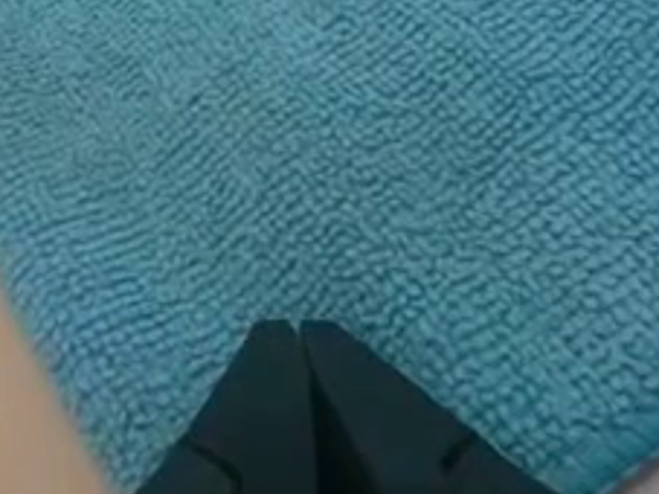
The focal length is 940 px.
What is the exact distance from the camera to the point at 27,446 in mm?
107

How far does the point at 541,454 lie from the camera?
0.096 metres

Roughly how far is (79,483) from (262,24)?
0.063 metres

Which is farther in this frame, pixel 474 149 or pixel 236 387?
pixel 474 149

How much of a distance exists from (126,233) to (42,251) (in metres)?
0.012

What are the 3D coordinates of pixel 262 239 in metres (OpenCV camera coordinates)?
(-0.008, -0.001, 0.113)

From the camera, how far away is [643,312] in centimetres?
10.0

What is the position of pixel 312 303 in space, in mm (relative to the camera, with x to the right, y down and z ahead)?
(-2, 6, 108)

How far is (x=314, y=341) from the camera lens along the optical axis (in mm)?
100

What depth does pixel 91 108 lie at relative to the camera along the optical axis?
0.127m

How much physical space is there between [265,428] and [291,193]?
4.3 cm

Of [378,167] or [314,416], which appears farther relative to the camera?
[378,167]

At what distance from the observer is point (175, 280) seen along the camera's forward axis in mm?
113

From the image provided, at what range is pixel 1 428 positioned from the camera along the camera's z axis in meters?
0.109

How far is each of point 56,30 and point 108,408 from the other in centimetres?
6.0

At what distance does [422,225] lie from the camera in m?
0.109

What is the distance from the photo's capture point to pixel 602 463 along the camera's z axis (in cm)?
9.5

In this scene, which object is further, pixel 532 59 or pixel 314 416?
pixel 532 59

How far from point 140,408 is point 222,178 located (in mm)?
30

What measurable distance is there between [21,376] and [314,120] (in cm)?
4.8

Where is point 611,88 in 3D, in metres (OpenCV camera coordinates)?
(0.031, -0.018, 0.111)
